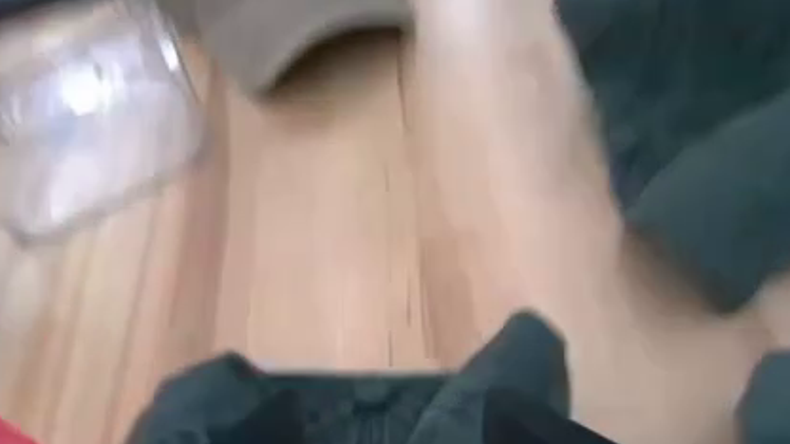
Suppose a robot drags the beige hat at (263, 10) a little to the left. Relative to the image, is that toward the centre or away from the centre?
Options: away from the centre | toward the centre
-> away from the centre
In an unaltered print of this photo, which half, right or left, should you tell a friend to check for the beige hat at (263, 10)?
Options: left | right
-> left
